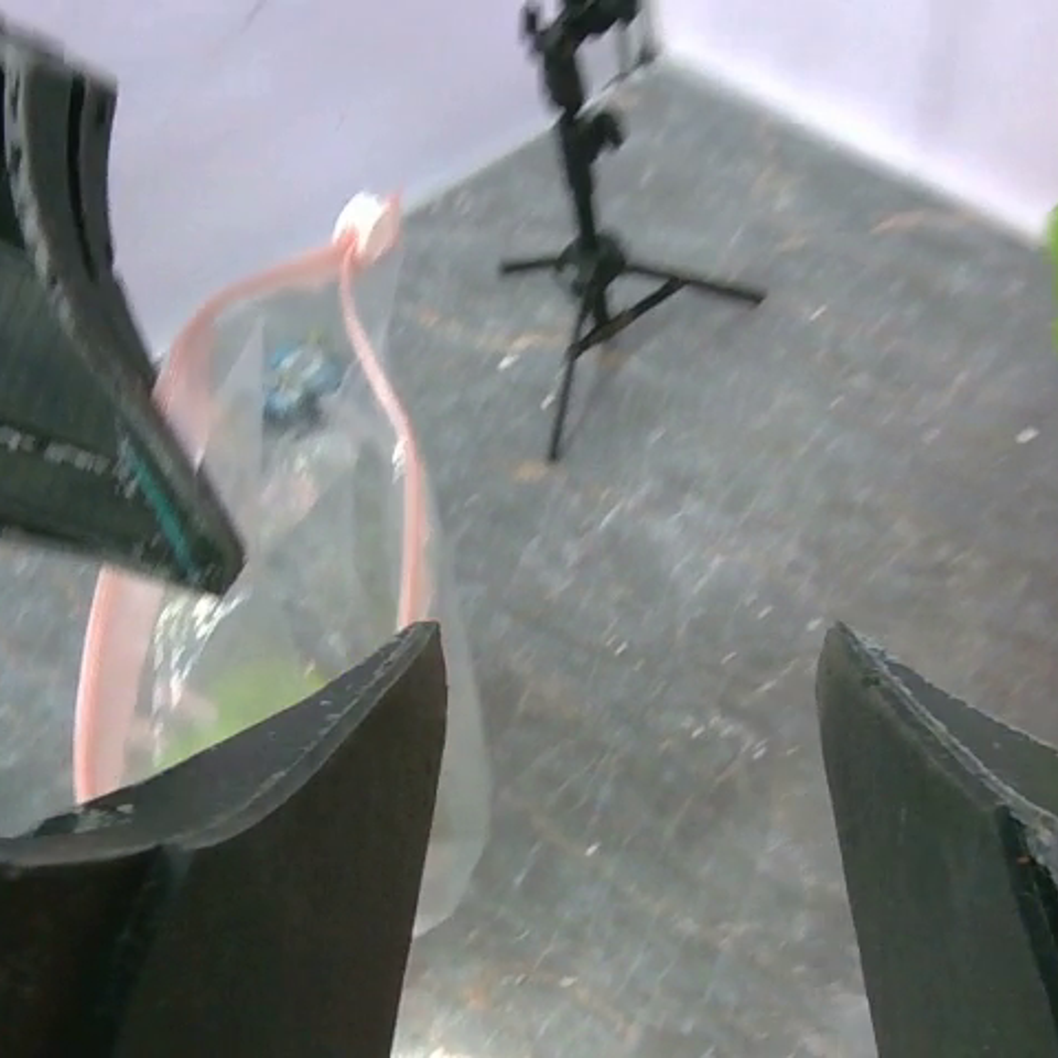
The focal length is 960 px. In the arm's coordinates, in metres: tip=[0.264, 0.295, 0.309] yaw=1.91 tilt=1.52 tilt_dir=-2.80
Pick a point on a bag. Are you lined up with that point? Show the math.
Bag: pixel (274, 532)
Where the gripper would land, going straight down: (702, 1006)
Offset right in the picture ≈ -0.102 m
Offset up in the picture ≈ 0.076 m
Picture right, in the arm's axes = (cos(yaw), sin(yaw)) = (cos(1.91), sin(1.91)) = (-0.333, 0.943)
Picture up, in the arm's axes = (-sin(yaw), cos(yaw)) = (-0.943, -0.333)
Move = offset right × picture right + offset up × picture up = -0.102 × (-0.333, 0.943) + 0.076 × (-0.943, -0.333) = (-0.038, -0.121) m
Target = tip + move = (0.264, 0.295) + (-0.038, -0.121) = (0.226, 0.174) m
Length of the move = √((-0.038)² + (-0.121)²) = 0.127 m
Lined up (within 0.02 m)? 0.127 ≥ 0.02, so no
